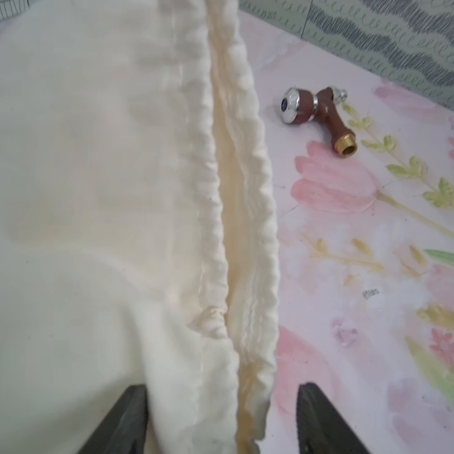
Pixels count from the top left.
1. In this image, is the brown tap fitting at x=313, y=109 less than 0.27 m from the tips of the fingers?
No.
